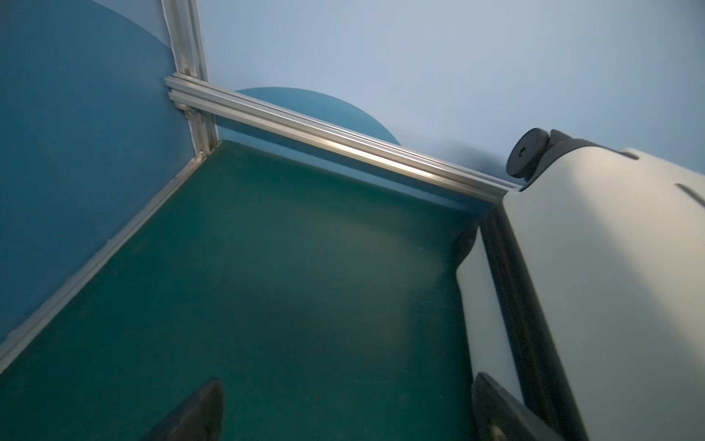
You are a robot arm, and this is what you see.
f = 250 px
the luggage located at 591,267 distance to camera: 0.18m.
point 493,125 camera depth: 0.39m.
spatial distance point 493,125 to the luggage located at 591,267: 0.29m.
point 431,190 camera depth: 0.47m.
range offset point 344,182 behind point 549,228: 0.23m.
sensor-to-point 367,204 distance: 0.43m.
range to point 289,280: 0.30m.
